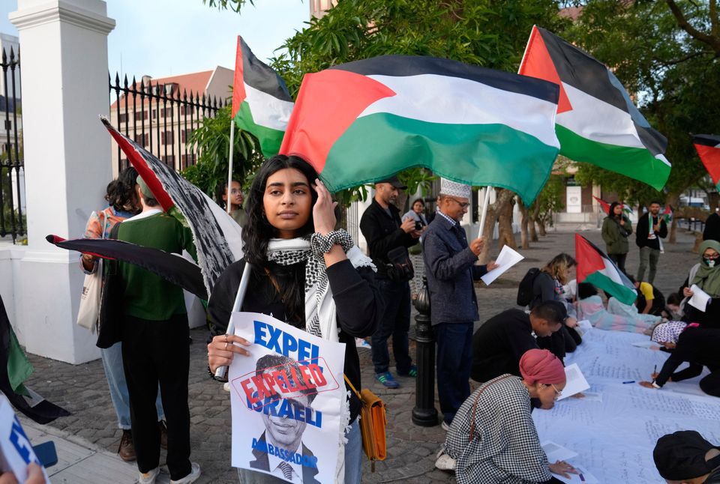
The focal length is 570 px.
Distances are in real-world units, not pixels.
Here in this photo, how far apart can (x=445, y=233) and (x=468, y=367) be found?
109 centimetres

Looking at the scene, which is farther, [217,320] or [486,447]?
[486,447]

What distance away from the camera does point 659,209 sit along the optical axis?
11953mm

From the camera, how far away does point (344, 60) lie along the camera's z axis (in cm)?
625

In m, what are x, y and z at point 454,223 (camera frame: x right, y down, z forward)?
(0.74, -0.14, 4.45)

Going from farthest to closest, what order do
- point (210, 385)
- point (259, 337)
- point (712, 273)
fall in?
point (712, 273) > point (210, 385) > point (259, 337)

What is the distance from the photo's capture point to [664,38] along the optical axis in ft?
50.6

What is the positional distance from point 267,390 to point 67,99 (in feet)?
16.6

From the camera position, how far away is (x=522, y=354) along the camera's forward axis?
4.84 m

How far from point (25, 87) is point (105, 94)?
2.55ft

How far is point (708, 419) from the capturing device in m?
4.82

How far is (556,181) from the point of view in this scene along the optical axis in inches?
1380

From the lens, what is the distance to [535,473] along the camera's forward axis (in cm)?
324

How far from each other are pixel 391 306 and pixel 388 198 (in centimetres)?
109

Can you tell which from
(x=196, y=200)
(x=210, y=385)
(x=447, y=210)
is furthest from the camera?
(x=210, y=385)

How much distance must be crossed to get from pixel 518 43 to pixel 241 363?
9.01 metres

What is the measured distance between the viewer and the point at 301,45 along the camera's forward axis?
638 centimetres

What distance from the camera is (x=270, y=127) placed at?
4754mm

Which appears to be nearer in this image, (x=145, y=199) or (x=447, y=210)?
(x=145, y=199)

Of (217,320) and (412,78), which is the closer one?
(217,320)

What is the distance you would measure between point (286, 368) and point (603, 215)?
48.5 meters

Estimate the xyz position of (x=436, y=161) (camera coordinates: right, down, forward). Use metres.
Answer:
(0.36, -0.38, 2.69)

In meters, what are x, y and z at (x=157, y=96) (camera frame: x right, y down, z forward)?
(-2.51, -1.81, 7.07)
